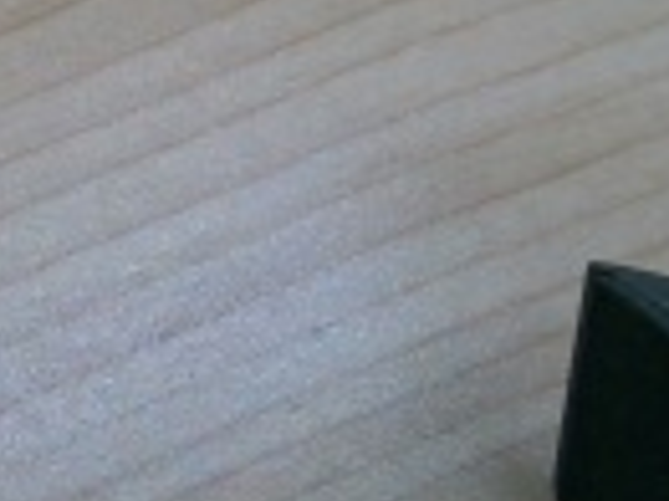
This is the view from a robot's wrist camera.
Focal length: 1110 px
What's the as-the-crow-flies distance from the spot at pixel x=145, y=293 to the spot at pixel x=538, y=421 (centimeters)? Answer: Approximately 4.1 cm.
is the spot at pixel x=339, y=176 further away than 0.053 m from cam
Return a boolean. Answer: True
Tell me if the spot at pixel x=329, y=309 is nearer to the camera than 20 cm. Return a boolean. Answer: True
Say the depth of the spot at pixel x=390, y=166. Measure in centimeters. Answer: Close to 12.9 cm.
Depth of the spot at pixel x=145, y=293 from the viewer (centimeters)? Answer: The spot at pixel x=145, y=293 sits about 11.5 cm away.
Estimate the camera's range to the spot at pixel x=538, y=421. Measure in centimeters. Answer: The camera is 11.7 cm from the spot at pixel x=538, y=421.
